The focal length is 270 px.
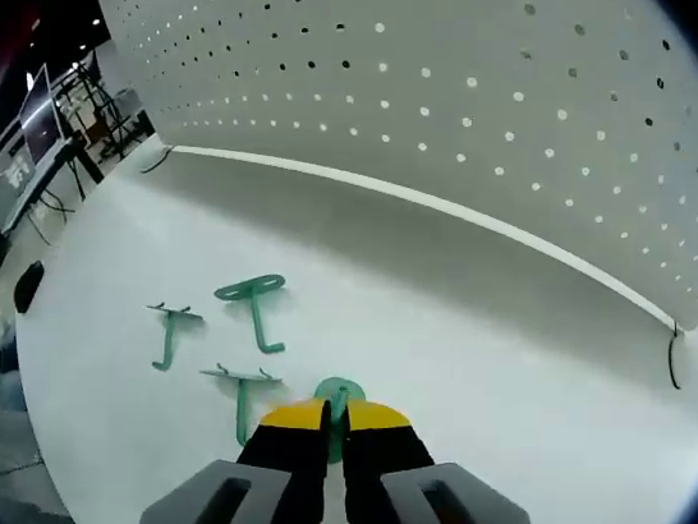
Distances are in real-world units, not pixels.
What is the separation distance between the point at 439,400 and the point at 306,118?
0.676 ft

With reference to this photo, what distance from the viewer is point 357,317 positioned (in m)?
0.15

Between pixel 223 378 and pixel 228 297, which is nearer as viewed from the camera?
pixel 223 378

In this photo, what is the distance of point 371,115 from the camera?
6.24 inches

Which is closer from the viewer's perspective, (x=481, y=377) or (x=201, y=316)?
(x=481, y=377)

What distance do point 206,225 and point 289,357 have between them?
0.466 ft

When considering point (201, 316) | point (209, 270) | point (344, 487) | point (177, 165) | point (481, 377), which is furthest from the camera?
point (177, 165)

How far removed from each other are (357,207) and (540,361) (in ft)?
0.54

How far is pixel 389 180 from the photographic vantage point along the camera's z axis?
7.77 inches

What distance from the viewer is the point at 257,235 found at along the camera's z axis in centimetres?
19.4

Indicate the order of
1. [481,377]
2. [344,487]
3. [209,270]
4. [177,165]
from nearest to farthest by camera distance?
[344,487] → [481,377] → [209,270] → [177,165]

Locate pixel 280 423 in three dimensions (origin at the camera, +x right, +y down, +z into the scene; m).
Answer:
(-0.022, 0.053, 0.076)

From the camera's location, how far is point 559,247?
5.95 inches

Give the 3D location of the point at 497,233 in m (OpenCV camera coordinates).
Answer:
(0.108, -0.022, 0.175)

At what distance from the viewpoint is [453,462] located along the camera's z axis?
0.324ft

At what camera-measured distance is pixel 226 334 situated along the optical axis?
0.15 m

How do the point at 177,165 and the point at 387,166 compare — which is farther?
the point at 177,165

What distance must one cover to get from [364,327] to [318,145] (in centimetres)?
14.5

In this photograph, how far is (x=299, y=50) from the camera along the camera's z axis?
0.444ft

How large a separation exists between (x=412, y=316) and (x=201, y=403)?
0.13 m

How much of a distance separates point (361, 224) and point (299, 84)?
11.2cm

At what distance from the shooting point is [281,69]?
0.503 ft

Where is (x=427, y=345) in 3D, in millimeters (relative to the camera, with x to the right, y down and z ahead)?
(43, 45, 136)
